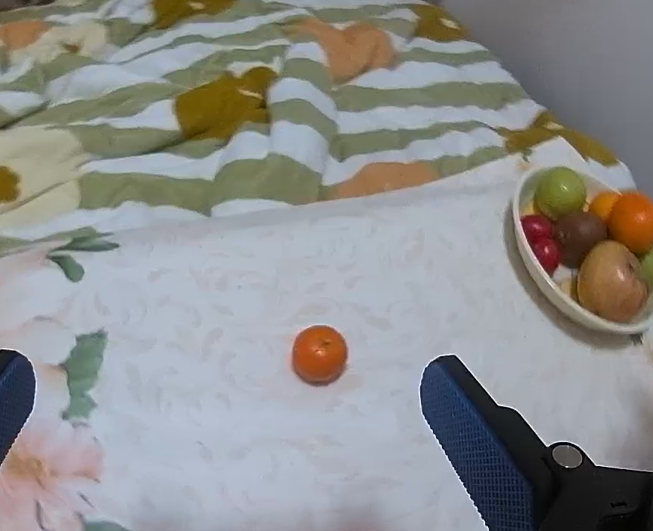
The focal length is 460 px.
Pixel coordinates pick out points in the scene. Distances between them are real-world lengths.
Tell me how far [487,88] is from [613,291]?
0.697 m

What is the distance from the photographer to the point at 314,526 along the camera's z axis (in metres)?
0.252

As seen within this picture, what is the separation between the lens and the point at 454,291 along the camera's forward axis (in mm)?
372

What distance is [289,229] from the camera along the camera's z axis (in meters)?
0.381

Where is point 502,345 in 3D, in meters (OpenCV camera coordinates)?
(0.144, 0.065, 0.349)

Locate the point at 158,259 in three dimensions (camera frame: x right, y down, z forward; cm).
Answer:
(-13.0, -0.4, 34.2)

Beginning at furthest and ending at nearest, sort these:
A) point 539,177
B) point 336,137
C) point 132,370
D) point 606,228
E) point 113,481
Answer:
point 336,137 → point 539,177 → point 606,228 → point 132,370 → point 113,481

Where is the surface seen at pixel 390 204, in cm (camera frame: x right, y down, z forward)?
(6.0, -5.5, 42.1)

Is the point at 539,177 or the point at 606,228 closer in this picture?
the point at 606,228

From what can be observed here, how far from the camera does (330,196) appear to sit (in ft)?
2.081

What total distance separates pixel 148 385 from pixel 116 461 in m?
0.058

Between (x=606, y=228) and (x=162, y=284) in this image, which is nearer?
(x=162, y=284)

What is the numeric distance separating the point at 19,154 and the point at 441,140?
67.1cm

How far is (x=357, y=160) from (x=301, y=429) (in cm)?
50.3

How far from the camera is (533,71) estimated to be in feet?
3.461

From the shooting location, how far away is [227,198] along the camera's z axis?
22.15 inches

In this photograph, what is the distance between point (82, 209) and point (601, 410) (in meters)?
0.666

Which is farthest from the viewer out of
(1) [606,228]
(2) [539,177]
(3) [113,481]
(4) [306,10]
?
(4) [306,10]

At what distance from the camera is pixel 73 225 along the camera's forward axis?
0.555 meters

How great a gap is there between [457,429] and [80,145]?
26.92 inches

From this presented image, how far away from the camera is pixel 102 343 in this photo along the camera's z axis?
0.293m

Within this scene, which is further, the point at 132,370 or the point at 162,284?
the point at 162,284

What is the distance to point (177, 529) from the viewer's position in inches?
9.23
